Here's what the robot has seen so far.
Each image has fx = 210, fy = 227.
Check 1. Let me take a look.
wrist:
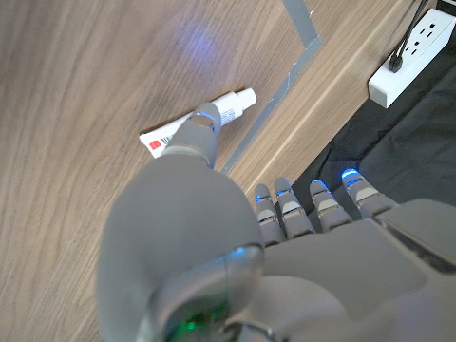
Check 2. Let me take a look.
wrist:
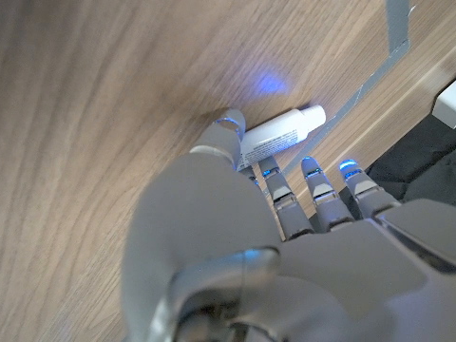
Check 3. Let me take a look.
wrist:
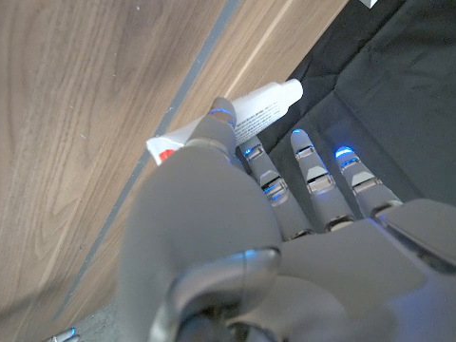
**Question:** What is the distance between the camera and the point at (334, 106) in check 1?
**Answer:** Relative to the camera, the point at (334, 106) in check 1 sits at a depth of 385mm.

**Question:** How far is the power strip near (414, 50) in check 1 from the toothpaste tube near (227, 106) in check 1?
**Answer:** The Euclidean distance from the power strip near (414, 50) in check 1 to the toothpaste tube near (227, 106) in check 1 measures 379mm.

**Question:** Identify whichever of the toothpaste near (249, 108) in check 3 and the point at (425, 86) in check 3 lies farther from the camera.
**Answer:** Checking the toothpaste near (249, 108) in check 3 against the point at (425, 86) in check 3, the farther from the camera turns out to be the point at (425, 86) in check 3.

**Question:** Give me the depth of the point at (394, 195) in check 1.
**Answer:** Seen from the camera, the point at (394, 195) in check 1 lies at a depth of 469mm.

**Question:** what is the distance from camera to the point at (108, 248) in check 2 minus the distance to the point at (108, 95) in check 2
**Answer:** Along the optical axis, the point at (108, 248) in check 2 is offset behind the point at (108, 95) in check 2 by 84mm.

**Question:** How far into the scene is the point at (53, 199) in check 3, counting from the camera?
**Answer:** From where the picture was taken, the point at (53, 199) in check 3 is about 318mm away.

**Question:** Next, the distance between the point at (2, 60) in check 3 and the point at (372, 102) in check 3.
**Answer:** Taking depth into account, the point at (2, 60) in check 3 and the point at (372, 102) in check 3 are 614mm apart.

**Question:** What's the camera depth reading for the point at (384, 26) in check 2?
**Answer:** The depth of the point at (384, 26) in check 2 is 156mm.

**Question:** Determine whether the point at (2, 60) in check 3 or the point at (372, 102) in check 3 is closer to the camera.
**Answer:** Comparing the point at (2, 60) in check 3 and the point at (372, 102) in check 3, the smaller distance from the camera belongs to the point at (2, 60) in check 3.

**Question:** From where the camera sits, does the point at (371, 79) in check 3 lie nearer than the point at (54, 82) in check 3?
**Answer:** Nope

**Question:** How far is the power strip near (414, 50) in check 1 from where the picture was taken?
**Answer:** From the lens, the power strip near (414, 50) in check 1 is about 349mm away.

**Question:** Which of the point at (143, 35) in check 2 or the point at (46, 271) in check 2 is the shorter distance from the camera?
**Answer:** Checking the point at (143, 35) in check 2 against the point at (46, 271) in check 2, the one with less depth is the point at (143, 35) in check 2.

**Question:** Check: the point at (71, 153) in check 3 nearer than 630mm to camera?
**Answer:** Yep

